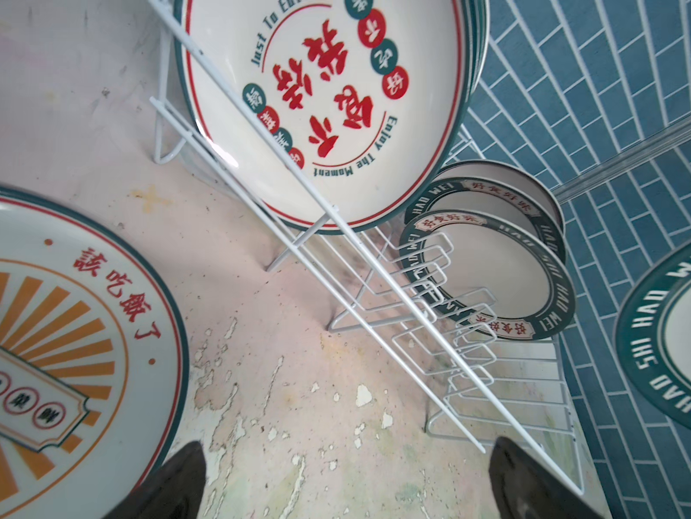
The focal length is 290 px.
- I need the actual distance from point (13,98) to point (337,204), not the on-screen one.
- 21.7 cm
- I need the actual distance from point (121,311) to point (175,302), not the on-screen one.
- 3.1 cm
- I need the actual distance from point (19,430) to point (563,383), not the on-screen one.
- 84.5 cm
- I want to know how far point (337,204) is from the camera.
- 25.6 cm
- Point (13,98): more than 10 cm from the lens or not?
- yes
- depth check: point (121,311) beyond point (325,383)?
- no
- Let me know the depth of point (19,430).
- 13.2 cm
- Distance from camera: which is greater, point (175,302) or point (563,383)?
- point (563,383)
